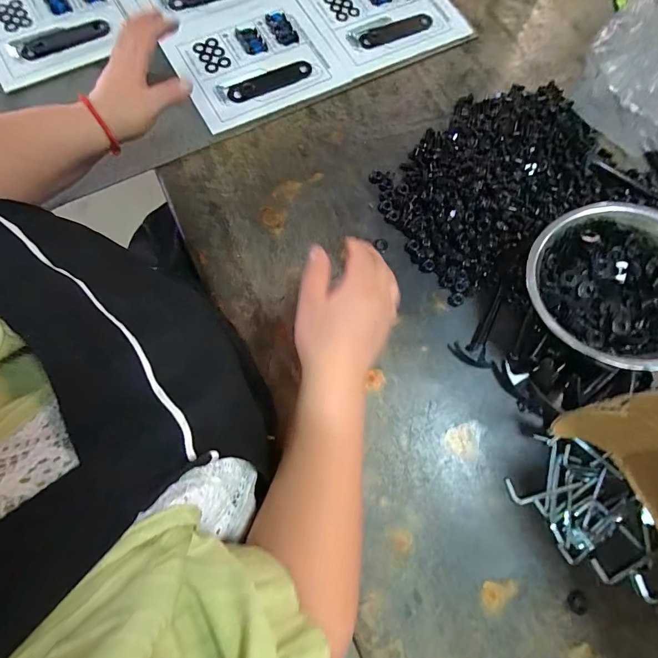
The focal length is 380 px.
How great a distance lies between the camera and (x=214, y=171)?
50.8 cm

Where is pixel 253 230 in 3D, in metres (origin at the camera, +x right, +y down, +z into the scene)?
(-0.098, -0.129, 0.491)

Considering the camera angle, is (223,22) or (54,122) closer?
(54,122)

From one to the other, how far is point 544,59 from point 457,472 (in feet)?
2.191

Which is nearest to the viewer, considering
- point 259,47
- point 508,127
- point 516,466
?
point 516,466

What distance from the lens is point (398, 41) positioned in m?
0.583

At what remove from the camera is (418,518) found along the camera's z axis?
1.318 feet

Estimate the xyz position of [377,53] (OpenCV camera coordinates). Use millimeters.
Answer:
(74, -422, 576)

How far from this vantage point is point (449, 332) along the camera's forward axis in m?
0.463

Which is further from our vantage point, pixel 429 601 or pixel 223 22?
pixel 223 22

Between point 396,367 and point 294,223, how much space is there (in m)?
0.230

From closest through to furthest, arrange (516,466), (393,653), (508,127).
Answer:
(393,653), (516,466), (508,127)

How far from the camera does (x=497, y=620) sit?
38.1 centimetres

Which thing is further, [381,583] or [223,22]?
[223,22]

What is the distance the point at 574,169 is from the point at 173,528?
2.071 ft

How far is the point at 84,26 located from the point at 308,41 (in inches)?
12.82

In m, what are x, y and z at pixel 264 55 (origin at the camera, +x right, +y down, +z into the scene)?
(-0.096, -0.409, 0.562)

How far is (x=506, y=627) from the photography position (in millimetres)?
380

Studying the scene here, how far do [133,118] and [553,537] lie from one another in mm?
660

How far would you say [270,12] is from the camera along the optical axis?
57.3 centimetres

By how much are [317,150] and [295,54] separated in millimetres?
162

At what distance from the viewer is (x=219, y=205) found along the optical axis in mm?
497

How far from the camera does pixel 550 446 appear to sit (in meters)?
0.429
